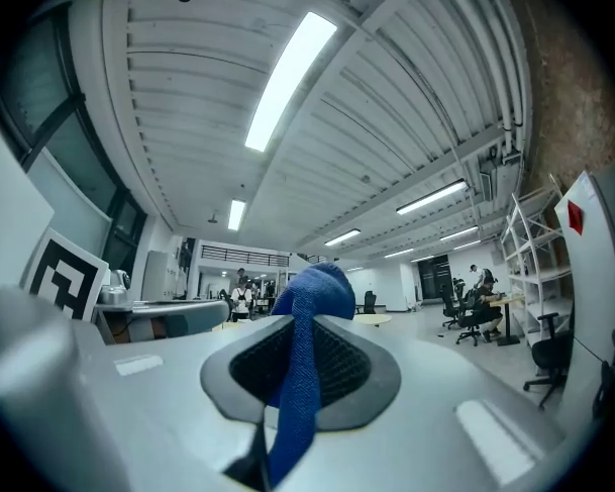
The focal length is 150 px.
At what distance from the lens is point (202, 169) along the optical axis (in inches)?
68.62

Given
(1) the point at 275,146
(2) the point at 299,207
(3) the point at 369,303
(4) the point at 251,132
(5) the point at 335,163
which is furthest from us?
(3) the point at 369,303

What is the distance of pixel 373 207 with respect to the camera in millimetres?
2583

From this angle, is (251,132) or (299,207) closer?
(251,132)

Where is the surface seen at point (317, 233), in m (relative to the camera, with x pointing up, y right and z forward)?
(0.323, 0.269, 4.014)

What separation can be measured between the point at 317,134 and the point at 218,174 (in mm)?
1493

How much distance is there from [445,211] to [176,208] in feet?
20.060

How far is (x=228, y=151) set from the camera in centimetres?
153.7

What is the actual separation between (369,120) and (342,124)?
0.926 feet

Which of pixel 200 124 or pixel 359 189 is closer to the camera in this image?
pixel 200 124

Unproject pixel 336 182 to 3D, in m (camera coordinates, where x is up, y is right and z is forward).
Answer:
(0.984, 0.455, 2.213)

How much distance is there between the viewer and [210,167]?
1.737 metres

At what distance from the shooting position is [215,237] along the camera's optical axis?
3825mm

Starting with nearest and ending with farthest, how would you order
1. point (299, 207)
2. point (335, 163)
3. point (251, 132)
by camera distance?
point (251, 132) < point (335, 163) < point (299, 207)

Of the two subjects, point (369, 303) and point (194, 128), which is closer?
point (194, 128)

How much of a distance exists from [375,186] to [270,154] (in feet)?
5.594

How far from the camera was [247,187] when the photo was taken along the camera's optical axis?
2230 mm

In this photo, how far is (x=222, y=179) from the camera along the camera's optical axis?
1995mm

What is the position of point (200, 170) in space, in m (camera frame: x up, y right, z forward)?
(1.075, -1.535, 1.759)

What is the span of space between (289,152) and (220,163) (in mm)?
943

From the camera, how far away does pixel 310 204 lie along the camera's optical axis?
2.811m

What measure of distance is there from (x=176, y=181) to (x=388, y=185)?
11.452 ft

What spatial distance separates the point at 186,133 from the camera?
1.182 m
